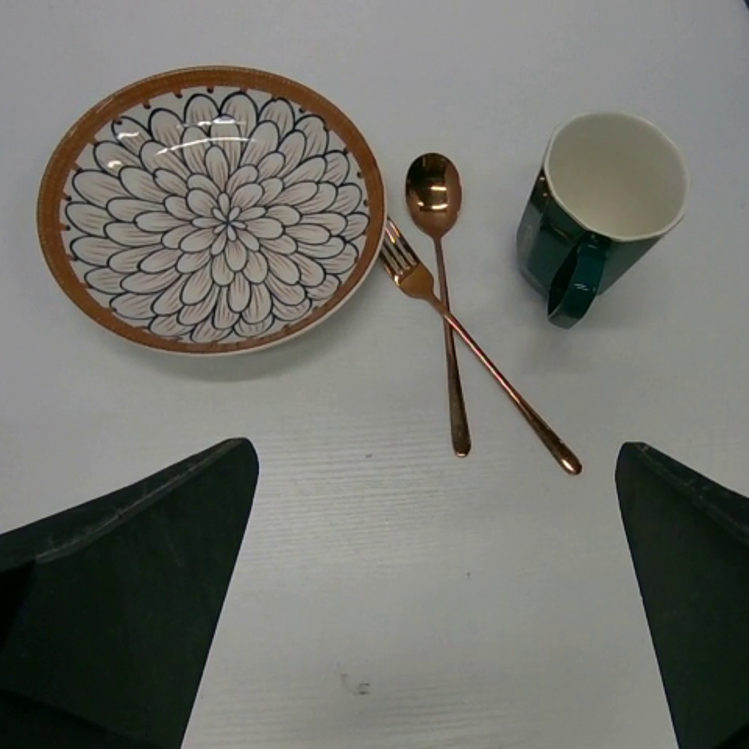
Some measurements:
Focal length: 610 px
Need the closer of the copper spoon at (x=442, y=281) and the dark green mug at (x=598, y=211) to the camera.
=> the dark green mug
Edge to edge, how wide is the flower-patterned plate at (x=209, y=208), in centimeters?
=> ~20.3cm
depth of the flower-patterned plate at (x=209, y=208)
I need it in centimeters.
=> ~40.6cm
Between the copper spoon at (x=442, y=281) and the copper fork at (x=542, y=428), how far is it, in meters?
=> ~0.118m
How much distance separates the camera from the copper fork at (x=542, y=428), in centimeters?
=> ~39.0cm
